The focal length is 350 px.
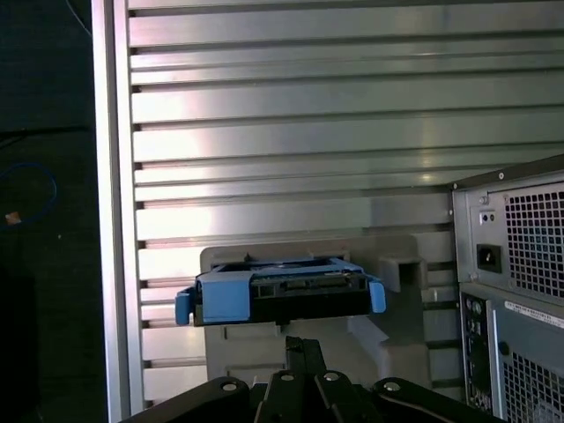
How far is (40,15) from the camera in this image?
118.6 centimetres

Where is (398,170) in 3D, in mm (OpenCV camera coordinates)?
(119, -47, 358)

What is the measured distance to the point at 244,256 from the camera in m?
0.328

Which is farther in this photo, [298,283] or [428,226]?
[428,226]

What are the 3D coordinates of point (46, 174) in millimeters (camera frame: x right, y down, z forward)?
(-798, -141, 1165)

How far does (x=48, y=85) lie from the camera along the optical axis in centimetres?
117.7

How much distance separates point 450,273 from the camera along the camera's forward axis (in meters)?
0.354

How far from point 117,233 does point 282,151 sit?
187mm

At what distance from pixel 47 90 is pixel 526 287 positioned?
1431 millimetres

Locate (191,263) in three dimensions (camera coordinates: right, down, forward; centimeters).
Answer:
(-9.1, 4.8, 34.9)

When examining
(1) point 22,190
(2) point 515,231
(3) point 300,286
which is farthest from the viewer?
(1) point 22,190

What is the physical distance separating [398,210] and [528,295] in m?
0.132

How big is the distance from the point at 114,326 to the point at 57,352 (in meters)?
1.037

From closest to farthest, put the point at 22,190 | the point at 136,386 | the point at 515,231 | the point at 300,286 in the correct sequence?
the point at 300,286 → the point at 515,231 → the point at 136,386 → the point at 22,190

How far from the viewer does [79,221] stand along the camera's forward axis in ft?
3.797

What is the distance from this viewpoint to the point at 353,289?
0.197m

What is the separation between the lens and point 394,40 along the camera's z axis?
362 millimetres

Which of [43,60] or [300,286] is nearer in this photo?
[300,286]

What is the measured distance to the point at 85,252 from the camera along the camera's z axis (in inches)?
45.38

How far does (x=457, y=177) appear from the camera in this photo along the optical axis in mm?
358

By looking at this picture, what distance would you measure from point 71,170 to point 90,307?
0.465 m

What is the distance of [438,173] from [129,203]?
0.317 m

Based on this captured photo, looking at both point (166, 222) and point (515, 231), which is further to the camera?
point (166, 222)
